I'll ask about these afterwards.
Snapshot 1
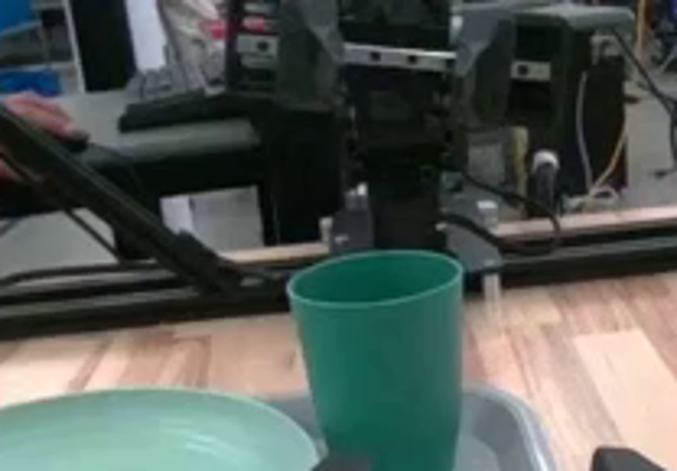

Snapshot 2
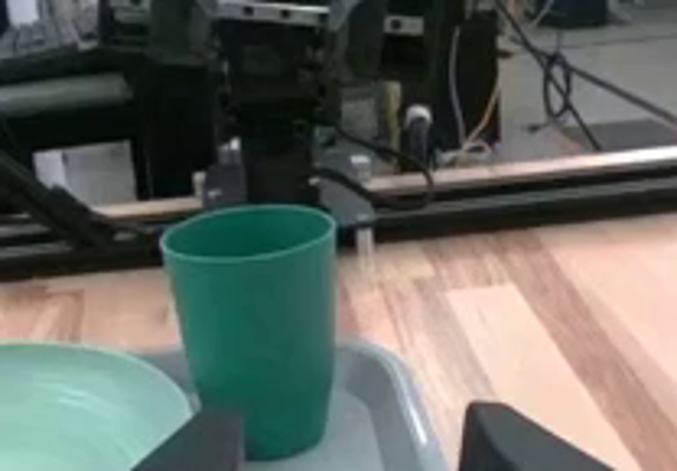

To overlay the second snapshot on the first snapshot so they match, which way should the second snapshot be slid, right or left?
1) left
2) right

2

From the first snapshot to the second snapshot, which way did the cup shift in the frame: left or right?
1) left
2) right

1

